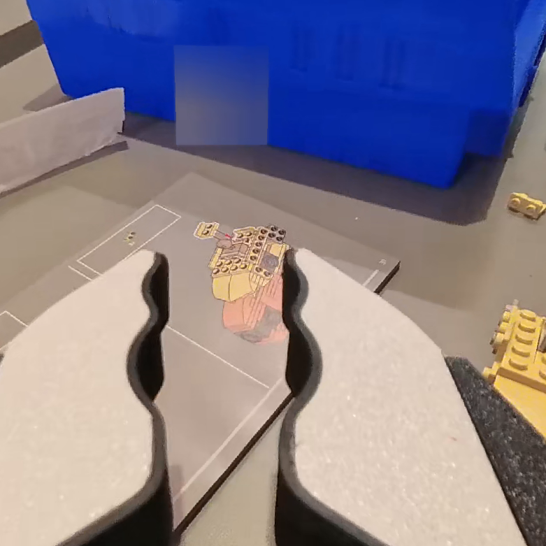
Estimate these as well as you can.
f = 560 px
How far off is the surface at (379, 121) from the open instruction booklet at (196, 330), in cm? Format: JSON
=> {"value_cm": 14.8}
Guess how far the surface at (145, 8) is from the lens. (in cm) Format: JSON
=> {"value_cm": 30.8}
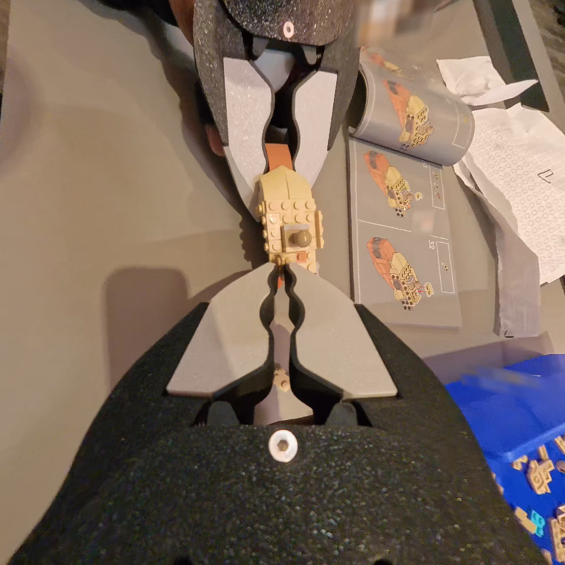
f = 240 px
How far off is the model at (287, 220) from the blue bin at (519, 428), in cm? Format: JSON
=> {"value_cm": 15.9}
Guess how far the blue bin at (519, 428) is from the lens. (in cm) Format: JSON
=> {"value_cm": 11.4}
